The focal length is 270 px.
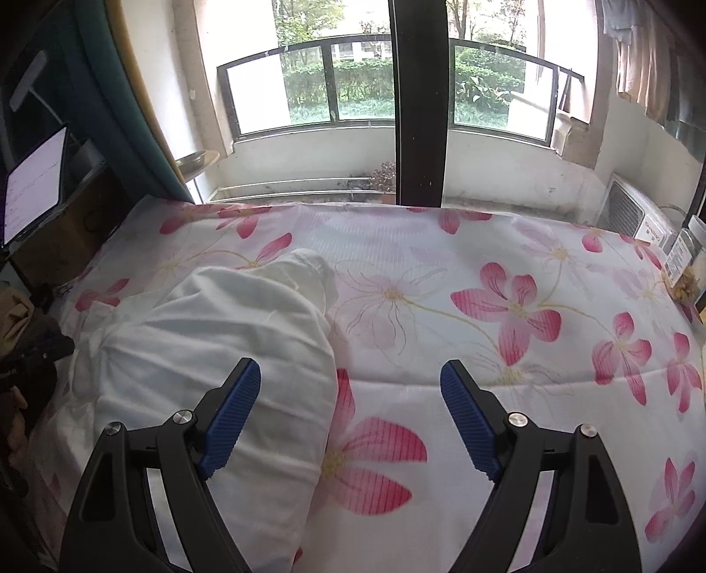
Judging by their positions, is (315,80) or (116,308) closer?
(116,308)

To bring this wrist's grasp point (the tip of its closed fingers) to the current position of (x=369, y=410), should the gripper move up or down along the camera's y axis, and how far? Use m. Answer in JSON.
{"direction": "down", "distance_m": 0.037}

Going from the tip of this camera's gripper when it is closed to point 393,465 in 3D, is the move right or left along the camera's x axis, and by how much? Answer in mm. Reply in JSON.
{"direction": "right", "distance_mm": 24}

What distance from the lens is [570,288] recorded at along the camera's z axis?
203mm

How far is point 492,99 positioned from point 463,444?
1.868 meters

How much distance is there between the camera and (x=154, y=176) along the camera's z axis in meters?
0.319

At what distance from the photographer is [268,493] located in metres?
0.099

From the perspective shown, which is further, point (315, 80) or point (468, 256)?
point (315, 80)

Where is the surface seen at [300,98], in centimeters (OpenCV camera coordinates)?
(-32.6, -124.6, 139.9)

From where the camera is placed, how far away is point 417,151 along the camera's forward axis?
0.335 meters

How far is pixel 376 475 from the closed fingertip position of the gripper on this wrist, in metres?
0.071

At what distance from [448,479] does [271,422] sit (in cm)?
10.6

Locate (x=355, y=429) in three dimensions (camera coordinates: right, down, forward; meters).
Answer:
(0.003, 0.084, 0.153)

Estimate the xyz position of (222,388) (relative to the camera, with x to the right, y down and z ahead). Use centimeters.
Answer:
(-4.8, 3.5, 8.9)

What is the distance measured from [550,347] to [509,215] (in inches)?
7.36

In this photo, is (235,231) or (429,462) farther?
(235,231)

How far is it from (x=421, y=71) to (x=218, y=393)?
1.238ft

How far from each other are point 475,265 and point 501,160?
164.5 centimetres

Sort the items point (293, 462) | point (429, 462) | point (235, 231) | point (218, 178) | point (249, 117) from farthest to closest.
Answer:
point (218, 178), point (249, 117), point (235, 231), point (429, 462), point (293, 462)

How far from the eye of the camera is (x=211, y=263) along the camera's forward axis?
27.8 centimetres

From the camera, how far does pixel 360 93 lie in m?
1.340

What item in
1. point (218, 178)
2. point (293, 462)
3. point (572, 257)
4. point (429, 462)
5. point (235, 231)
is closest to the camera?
point (293, 462)

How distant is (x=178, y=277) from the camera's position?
10.61 inches

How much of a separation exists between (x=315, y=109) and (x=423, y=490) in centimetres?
187.1

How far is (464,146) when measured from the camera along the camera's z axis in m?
1.386

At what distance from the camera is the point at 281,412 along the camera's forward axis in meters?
0.120

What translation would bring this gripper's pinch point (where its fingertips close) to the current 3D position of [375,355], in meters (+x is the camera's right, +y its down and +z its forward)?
(0.016, 0.007, 0.059)
